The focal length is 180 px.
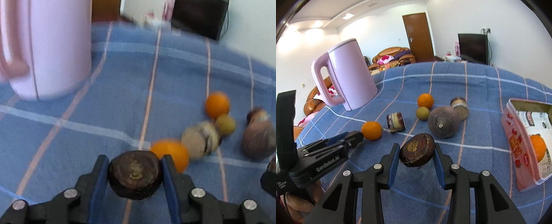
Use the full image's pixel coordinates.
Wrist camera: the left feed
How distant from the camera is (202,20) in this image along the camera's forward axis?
1453 mm

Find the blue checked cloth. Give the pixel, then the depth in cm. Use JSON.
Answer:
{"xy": [53, 149], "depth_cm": 15.1}

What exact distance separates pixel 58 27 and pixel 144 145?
0.533 feet

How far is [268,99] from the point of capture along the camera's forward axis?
0.876 ft

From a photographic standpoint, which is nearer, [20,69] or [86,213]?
[86,213]

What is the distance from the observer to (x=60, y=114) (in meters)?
0.19

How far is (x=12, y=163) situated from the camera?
129 mm

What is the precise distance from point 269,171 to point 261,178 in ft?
0.04

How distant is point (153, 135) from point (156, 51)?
0.527ft

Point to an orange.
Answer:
(173, 152)

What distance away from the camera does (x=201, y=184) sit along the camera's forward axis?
0.493ft

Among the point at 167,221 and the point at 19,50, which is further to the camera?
the point at 19,50

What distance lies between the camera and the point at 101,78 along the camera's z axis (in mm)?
260

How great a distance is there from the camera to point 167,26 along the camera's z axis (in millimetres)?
1896

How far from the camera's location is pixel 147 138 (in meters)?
0.18

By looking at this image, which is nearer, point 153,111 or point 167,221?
point 167,221

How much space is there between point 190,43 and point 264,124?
187 millimetres

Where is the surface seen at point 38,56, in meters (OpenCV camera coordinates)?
(-0.117, -0.066, 0.177)

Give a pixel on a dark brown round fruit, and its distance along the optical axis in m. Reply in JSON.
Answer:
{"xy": [134, 179], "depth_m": 0.104}

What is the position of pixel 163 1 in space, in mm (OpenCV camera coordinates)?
(386, -1616, 2208)
